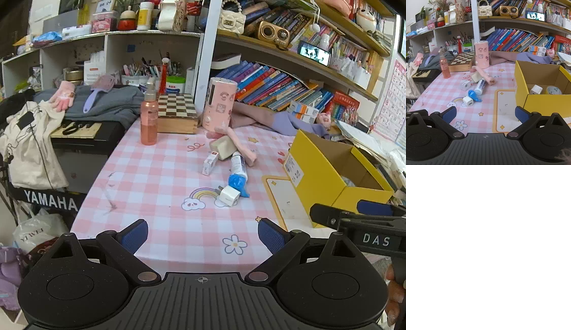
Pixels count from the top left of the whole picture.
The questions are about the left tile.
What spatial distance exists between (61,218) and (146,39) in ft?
3.622

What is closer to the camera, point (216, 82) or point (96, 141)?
point (96, 141)

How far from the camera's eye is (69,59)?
29.27 inches

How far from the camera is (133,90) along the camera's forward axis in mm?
589

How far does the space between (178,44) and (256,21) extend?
0.408 m

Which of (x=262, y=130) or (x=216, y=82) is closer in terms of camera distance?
(x=216, y=82)

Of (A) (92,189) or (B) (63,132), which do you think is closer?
(A) (92,189)

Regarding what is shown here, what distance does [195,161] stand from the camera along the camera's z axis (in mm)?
451

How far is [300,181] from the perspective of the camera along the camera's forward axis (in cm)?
41.2

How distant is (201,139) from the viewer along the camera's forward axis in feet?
1.781

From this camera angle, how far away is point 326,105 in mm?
780

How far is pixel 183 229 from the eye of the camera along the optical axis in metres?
0.297

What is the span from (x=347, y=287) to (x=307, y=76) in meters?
1.054

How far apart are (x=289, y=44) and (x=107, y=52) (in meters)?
0.775

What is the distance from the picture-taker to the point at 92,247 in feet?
0.256

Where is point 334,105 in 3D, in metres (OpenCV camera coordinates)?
(0.733, -0.390, 0.825)

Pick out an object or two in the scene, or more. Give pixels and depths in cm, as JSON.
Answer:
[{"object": "pink cylinder", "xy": [220, 104], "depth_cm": 53.2}, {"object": "yellow cardboard box", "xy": [315, 175], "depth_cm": 35.6}, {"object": "small white carton", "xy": [210, 164], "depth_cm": 39.9}, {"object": "chessboard box", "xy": [176, 113], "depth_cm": 54.5}, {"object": "white plug adapter", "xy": [229, 195], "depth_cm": 34.2}, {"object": "pink spray bottle", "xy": [149, 119], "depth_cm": 42.7}]

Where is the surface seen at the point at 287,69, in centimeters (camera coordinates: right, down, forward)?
(42.5, -53.4, 78.6)
